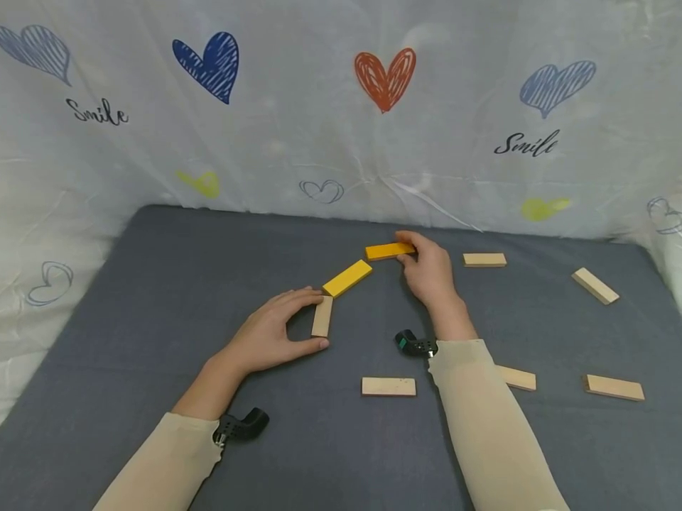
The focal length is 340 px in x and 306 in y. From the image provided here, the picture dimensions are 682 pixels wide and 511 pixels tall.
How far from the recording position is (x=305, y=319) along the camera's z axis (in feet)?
1.757

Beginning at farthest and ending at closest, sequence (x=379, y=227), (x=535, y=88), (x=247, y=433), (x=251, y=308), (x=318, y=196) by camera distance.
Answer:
(x=379, y=227) → (x=318, y=196) → (x=251, y=308) → (x=247, y=433) → (x=535, y=88)

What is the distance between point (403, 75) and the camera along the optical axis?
1.300 feet

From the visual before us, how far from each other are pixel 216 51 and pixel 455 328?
0.482 metres

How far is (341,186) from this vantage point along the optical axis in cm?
58.4

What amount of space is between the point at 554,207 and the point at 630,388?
1.057 feet

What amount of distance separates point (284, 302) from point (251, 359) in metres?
0.099

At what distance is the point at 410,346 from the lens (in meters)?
0.500

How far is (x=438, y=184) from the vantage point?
55.1 cm

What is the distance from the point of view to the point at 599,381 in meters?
0.472

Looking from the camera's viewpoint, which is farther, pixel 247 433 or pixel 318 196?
pixel 318 196

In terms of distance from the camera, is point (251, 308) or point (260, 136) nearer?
point (260, 136)

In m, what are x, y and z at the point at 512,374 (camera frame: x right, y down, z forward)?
(0.246, 0.189, 0.474)

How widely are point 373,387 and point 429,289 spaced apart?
176mm

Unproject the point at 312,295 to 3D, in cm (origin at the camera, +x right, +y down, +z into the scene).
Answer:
(-4.5, 7.0, 53.0)

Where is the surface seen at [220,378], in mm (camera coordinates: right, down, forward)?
(-156, 177, 443)

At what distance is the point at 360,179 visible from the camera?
551 mm

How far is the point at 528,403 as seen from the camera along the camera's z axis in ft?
1.536

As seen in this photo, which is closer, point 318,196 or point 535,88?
point 535,88

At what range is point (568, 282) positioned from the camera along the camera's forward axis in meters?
0.581

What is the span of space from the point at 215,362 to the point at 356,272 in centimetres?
26.2

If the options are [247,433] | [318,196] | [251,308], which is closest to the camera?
[247,433]

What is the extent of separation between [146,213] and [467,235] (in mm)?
633
